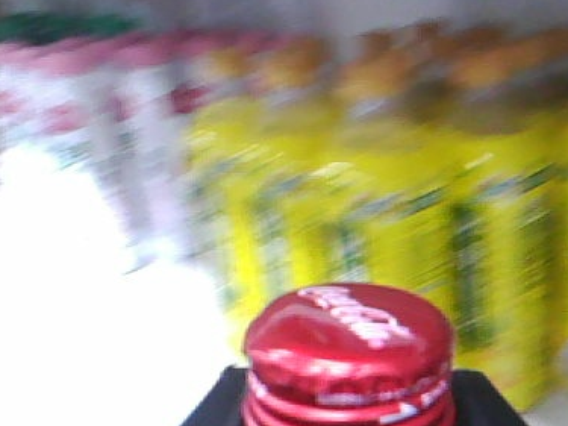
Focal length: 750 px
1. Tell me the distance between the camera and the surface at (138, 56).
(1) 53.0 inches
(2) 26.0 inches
(2)
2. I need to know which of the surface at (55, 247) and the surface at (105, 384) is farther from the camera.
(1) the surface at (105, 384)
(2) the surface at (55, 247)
(2)
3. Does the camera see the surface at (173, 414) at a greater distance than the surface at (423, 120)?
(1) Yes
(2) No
(1)
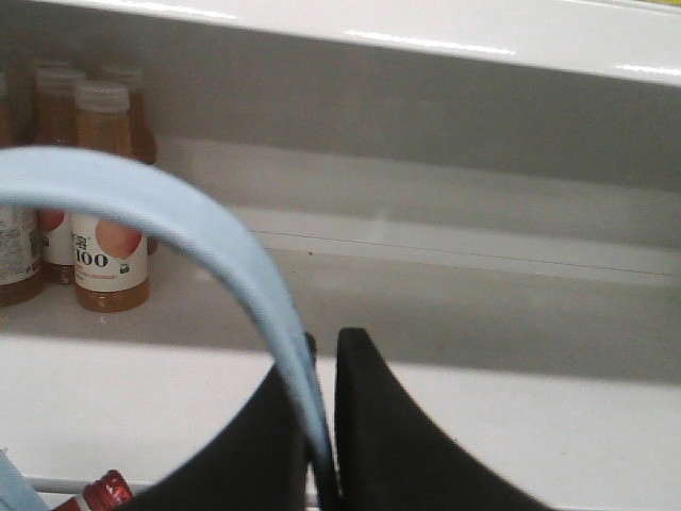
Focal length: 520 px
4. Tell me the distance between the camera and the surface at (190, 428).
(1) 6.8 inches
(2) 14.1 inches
(2)
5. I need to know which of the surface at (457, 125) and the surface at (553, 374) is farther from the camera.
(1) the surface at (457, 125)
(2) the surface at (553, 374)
(1)
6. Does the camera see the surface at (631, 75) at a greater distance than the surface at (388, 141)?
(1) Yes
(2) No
(2)
